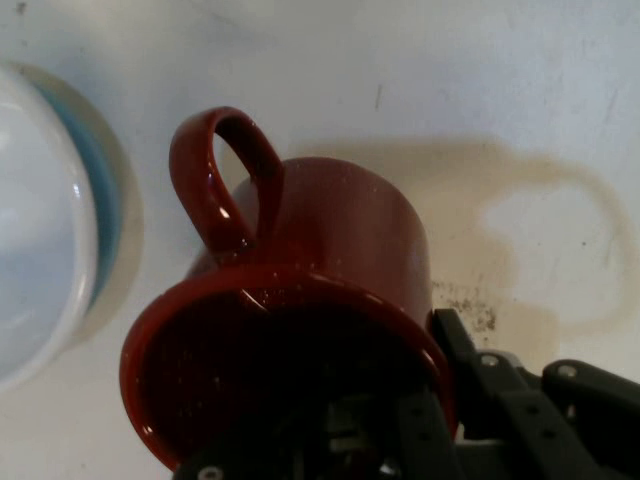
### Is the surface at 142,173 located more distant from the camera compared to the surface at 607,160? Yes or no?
Yes.

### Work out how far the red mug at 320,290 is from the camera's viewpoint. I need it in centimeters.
About 12.9 centimeters.

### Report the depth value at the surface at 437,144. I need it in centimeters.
About 26.3 centimeters.

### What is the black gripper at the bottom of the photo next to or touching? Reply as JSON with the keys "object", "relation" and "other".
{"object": "black gripper", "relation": "next to", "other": "mug"}

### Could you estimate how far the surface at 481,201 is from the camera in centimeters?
About 26.4 centimeters.

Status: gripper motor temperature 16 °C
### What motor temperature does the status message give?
16 °C

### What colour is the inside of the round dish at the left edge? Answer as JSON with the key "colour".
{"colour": "white"}

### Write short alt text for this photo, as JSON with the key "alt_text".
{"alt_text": "A shiny dark red mug beside a black robot gripper on a pale surface, with part of a white and blue dish at the left."}

